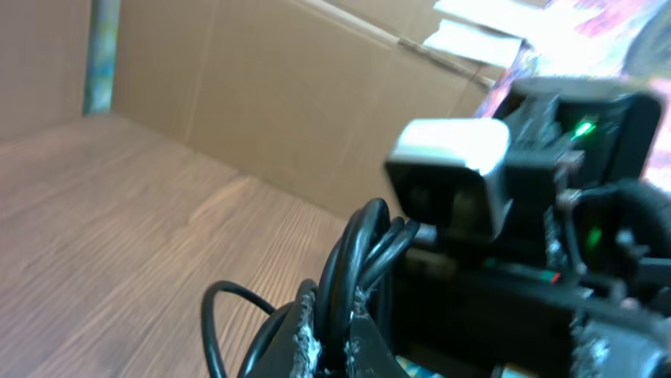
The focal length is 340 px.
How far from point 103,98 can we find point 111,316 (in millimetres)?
618

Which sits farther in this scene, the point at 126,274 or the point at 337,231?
the point at 337,231

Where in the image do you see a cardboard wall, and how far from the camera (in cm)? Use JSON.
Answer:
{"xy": [262, 95], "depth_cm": 78.5}

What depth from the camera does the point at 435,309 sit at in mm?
160

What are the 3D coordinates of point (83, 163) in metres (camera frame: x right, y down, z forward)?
(-0.504, -0.052, 0.672)

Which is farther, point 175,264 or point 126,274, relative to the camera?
point 175,264

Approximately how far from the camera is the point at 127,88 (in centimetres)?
83.2

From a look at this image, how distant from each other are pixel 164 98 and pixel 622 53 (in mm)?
995

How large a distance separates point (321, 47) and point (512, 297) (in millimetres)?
686

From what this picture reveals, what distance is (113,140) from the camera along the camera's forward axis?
0.773 m

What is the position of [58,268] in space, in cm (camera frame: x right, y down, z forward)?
(-39.7, 11.2, 48.1)

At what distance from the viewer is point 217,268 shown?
0.598 meters

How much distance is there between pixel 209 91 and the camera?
80.1cm

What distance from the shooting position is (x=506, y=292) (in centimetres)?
13.3

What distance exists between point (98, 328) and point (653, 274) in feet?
1.839

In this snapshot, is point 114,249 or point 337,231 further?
point 337,231

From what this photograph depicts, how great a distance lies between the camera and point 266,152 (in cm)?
84.7

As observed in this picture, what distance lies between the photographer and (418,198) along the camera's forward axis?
0.135 metres
